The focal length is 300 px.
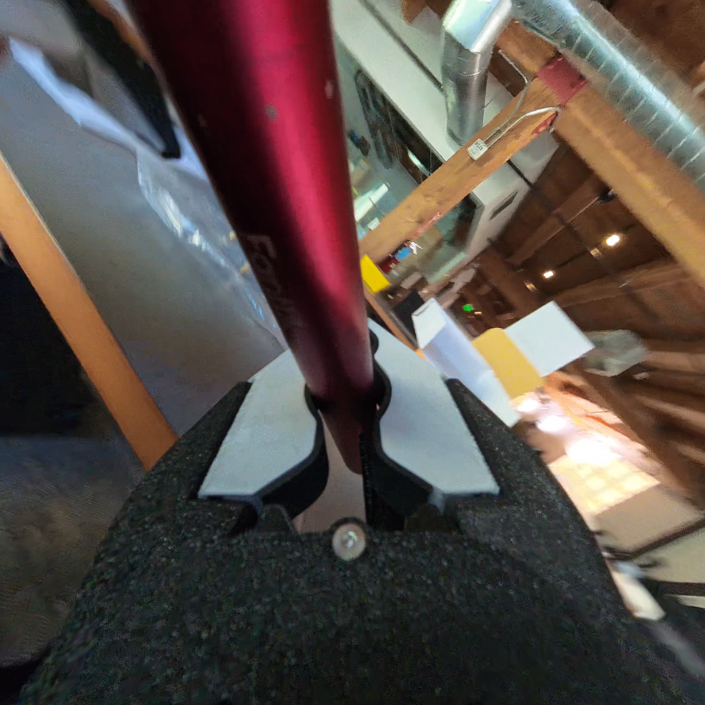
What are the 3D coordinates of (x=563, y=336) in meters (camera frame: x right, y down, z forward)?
(0.907, -0.070, 1.271)

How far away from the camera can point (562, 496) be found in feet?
0.204

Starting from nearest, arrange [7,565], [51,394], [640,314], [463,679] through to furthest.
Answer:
[463,679]
[7,565]
[51,394]
[640,314]

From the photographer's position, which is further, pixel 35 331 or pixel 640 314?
pixel 640 314

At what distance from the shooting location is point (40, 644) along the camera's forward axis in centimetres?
54.0

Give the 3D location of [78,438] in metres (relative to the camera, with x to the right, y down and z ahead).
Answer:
(-0.735, 0.230, 0.793)

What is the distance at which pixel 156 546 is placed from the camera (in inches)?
2.14

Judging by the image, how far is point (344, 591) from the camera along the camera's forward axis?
4.6 centimetres

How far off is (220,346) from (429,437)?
0.665 ft

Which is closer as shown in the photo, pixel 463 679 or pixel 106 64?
pixel 463 679

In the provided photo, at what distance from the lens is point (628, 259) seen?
3.976 meters

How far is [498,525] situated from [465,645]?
0.87 inches

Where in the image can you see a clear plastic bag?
[179,213]

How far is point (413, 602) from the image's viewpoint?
4.4 centimetres

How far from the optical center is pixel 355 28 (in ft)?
13.828

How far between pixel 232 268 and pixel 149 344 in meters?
0.185

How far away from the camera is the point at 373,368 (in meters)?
0.101

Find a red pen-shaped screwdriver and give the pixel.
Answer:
[267, 152]
